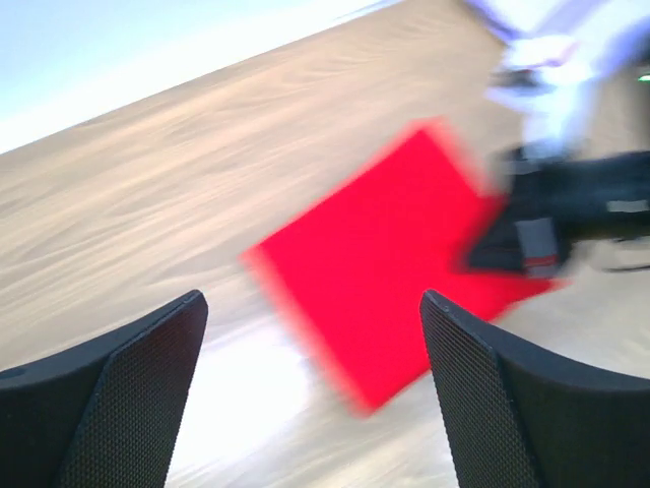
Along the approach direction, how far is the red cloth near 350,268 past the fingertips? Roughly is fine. About 15 cm along the axis.
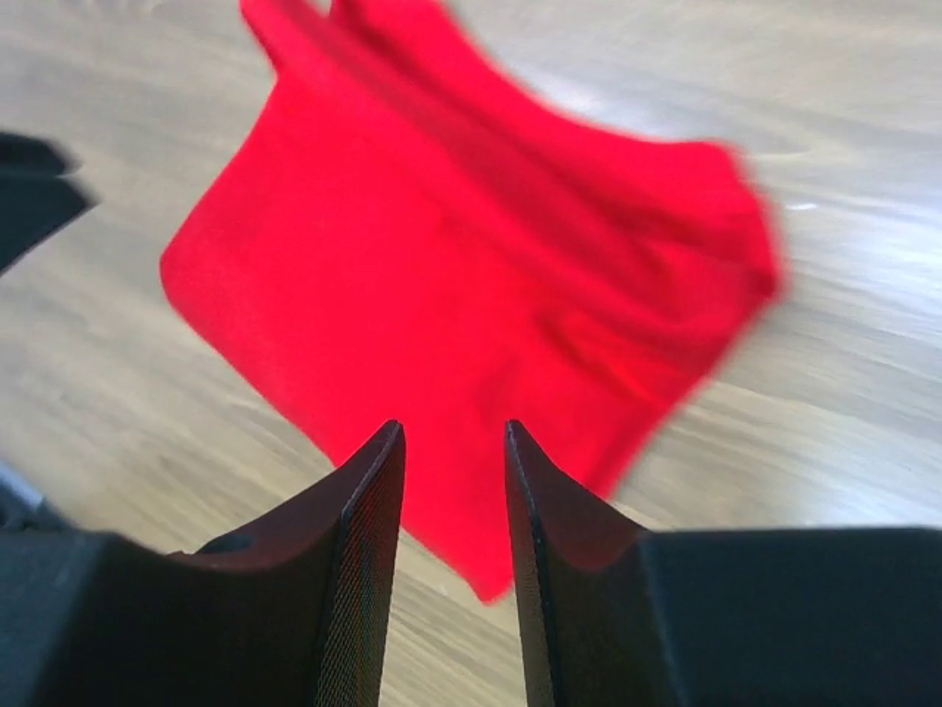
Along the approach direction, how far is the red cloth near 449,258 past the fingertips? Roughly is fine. About 12 cm along the axis.
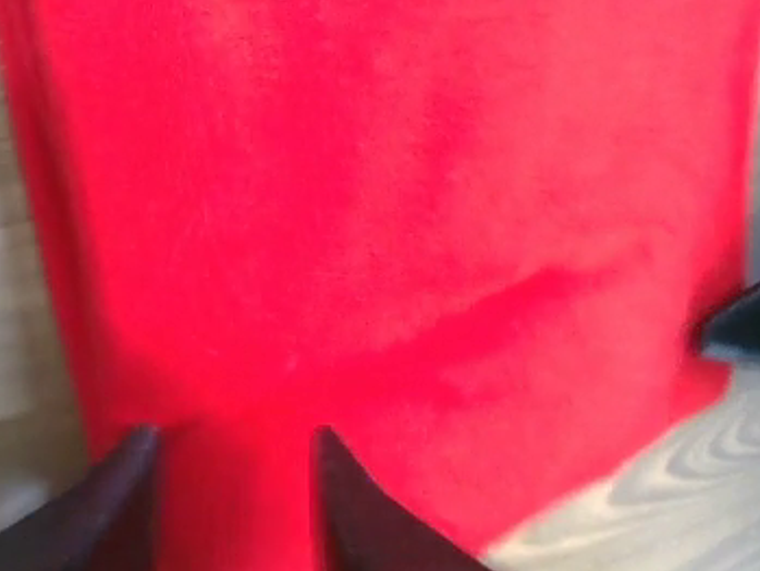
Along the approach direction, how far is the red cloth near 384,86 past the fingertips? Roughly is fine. About 8 cm along the axis.
